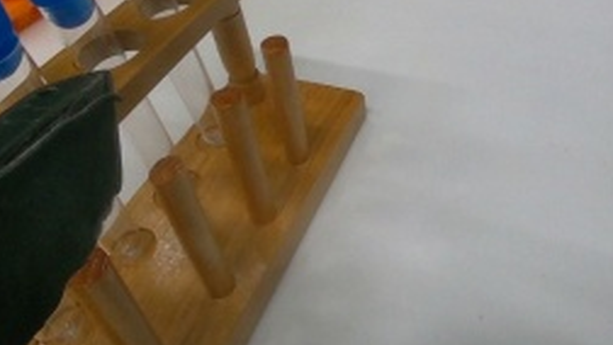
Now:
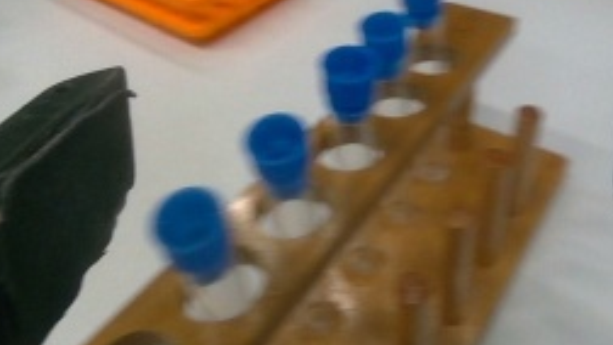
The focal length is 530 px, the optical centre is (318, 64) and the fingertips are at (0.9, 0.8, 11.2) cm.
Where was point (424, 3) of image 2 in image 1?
out of view
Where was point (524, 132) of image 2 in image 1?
[275, 66]
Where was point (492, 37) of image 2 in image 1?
out of view
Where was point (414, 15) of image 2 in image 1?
out of view
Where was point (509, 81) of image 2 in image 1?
[320, 27]
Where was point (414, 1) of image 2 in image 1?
out of view
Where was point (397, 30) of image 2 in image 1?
out of view
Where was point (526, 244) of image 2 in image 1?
[316, 190]
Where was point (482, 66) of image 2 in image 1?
[224, 2]
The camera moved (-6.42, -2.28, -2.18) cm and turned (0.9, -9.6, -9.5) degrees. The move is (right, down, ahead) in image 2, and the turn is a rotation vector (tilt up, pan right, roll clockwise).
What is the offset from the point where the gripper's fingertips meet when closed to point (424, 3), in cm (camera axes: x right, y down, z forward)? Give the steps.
Match in image 1: out of view, so can't triangulate
Depth by eye ~ 18.4 cm
Right of the camera = (x - centre x) * depth / focal length = (424 - 318) * 18.4 / 530 = 3.7 cm
Down from the camera = (y - centre y) * depth / focal length = (3 - 64) * 18.4 / 530 = -2.1 cm
From the fingertips = (right, down, depth) - fingertips = (3.7, -2.1, 18.4) - (0.9, 0.8, 11.2) = (2.8, -2.9, 7.2) cm
Between the fingers? no
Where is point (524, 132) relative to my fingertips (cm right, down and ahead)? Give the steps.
Match in image 1: (275, 66)
Lens distortion: small
Corrected for the turn = (275, 66) rotated by (-0.9, 9.6, 9.5) degrees = (363, 75)
Shift in x = 363 - 524 = -161 px
Pixels from centre = 363 - 318 = 45 px
Depth = (focal length * move right - pixels from centre * move ahead) / shift = (530 * (-6.42) - 45 * (-2.18)) / (-161) = (-3402.6 - (-98.1)) / (-161) = -3304.5 / (-161) = 20.5 cm
Right of the camera = (x - centre x) * depth / focal length = (524 - 318) * 20.5 / 530 = 8.0 cm
Down from the camera = (y - centre y) * depth / focal length = (132 - 64) * 20.5 / 530 = 2.6 cm
From the fingertips = (right, down, depth) - fingertips = (8.0, 2.6, 20.5) - (0.9, 0.8, 11.2) = (7.1, 1.8, 9.3) cm
Between the fingers? no
